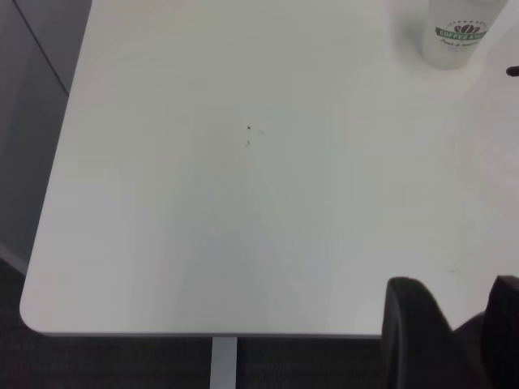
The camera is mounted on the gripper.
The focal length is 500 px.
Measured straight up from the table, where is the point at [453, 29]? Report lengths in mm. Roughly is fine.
67 millimeters
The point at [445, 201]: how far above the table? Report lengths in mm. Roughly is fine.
0 millimeters
